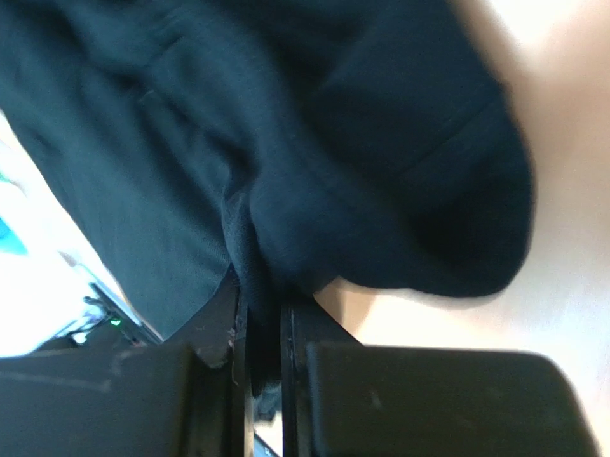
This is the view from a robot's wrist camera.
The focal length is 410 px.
Tell me the distance between the camera and point column 416, row 170. In metres, please. Roughly is fine. Tell me briefly.
I'd estimate 0.11 meters.
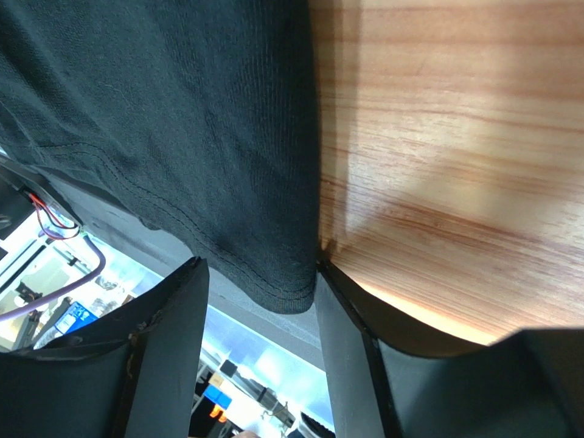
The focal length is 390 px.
Tell me the distance between the camera and point column 526, row 278. In metres, please. Roughly is fine. Tell me briefly.
I'd estimate 0.09 meters.
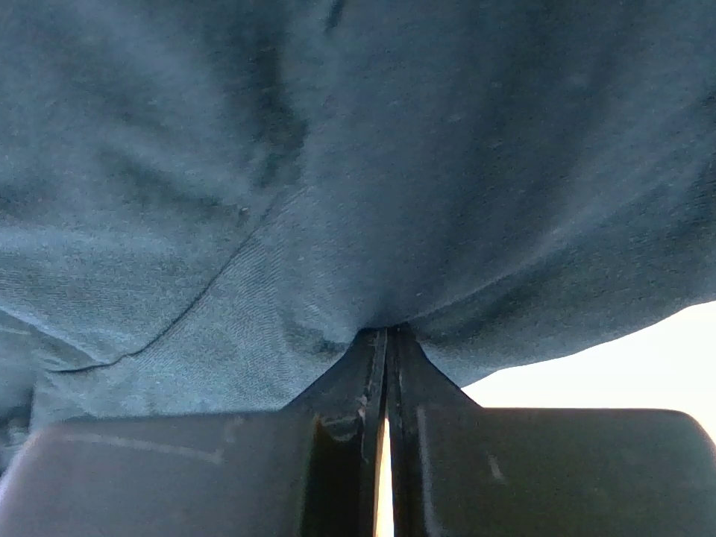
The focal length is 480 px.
Tell me the distance between the camera and point column 629, row 315. In metres, please. Roughly is fine. Tell me briefly.
I'd estimate 0.12 meters.
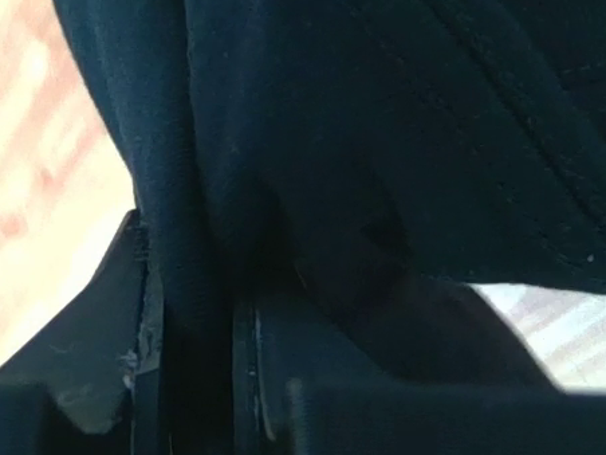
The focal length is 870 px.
Tell me the distance between the camera and point column 187, row 341. In metres, please. Roughly is fine. Tell me briefly.
I'd estimate 0.10 meters.
